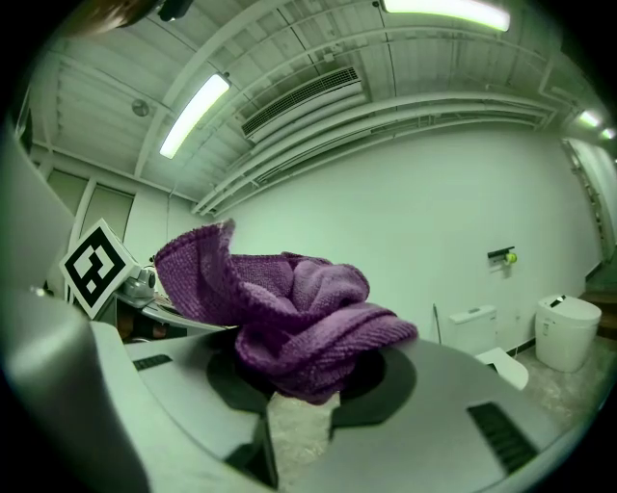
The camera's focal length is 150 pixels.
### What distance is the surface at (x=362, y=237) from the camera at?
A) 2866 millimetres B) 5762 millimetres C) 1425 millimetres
C

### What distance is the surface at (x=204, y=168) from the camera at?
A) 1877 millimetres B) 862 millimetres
A

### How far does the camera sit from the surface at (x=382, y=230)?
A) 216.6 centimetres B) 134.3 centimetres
B

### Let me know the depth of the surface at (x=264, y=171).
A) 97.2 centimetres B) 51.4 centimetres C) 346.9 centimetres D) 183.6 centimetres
D

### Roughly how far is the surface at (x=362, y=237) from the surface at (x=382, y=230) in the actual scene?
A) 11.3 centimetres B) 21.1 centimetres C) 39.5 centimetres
B

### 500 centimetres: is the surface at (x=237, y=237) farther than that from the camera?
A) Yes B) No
B

